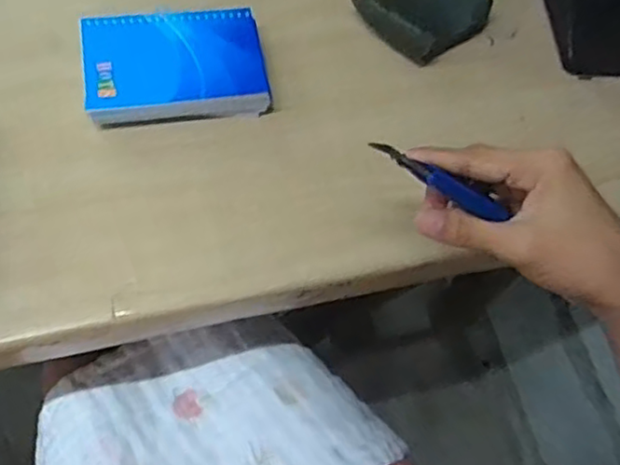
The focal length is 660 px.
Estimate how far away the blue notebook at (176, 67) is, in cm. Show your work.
Endpoints: (82, 75), (266, 63)
Actual size ≈ 13.7 cm
Size in the image = √((266 − 82)² + (75 − 63)²) = 184 px
Depth = focal length × actual size / size in the image = 660 × 13.7 / 184 = 49.1 cm
